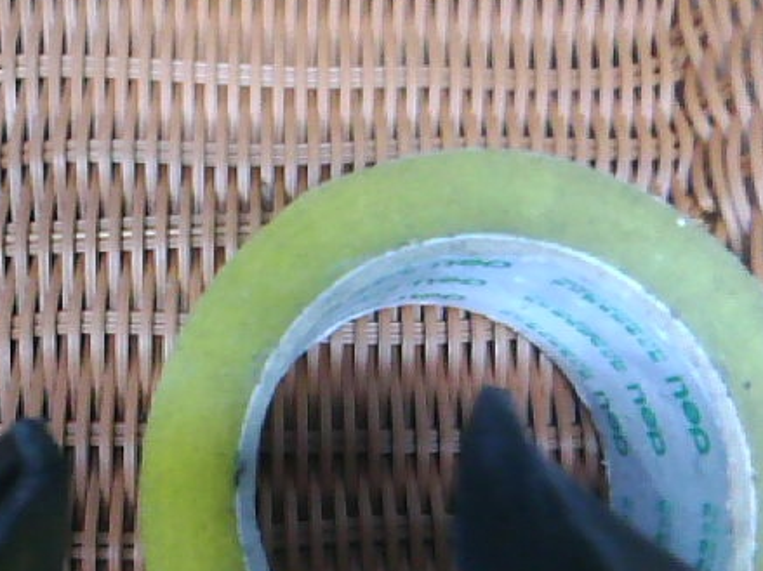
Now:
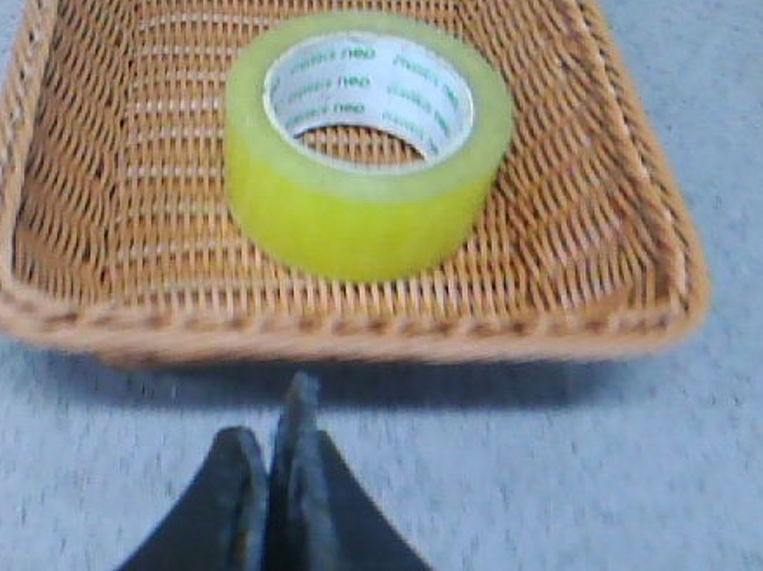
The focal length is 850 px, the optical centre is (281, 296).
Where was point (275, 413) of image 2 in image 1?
out of view
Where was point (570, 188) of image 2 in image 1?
out of view
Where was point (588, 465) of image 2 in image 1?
out of view
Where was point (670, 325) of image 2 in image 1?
out of view
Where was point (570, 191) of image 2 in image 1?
out of view
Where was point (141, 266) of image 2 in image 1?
out of view
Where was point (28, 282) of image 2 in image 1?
out of view
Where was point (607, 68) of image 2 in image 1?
out of view
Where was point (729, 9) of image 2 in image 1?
out of view
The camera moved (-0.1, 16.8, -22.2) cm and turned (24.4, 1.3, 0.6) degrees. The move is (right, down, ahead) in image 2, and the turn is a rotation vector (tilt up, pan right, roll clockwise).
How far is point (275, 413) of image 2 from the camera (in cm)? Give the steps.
In image 1: out of view, so can't triangulate
Estimated depth ~ 31.3 cm
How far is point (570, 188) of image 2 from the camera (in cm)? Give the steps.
In image 1: out of view, so can't triangulate
Estimated depth ~ 33.9 cm
